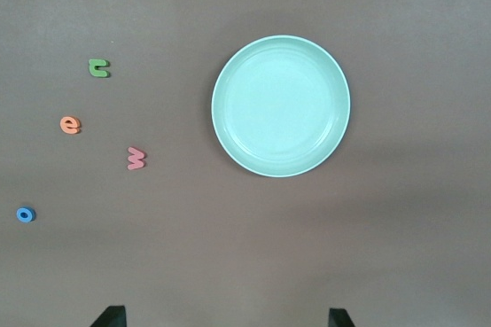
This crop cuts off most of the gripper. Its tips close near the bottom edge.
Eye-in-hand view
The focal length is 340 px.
Is the blue plate near (281, 92) further left than the gripper is?
No
Along the approach axis only, how far from the fingertips to the blue plate near (281, 92)?
Approximately 35 centimeters
For the gripper to line up with the blue plate near (281, 92), what vertical move in the gripper's own frame is needed?
Up 16 centimeters
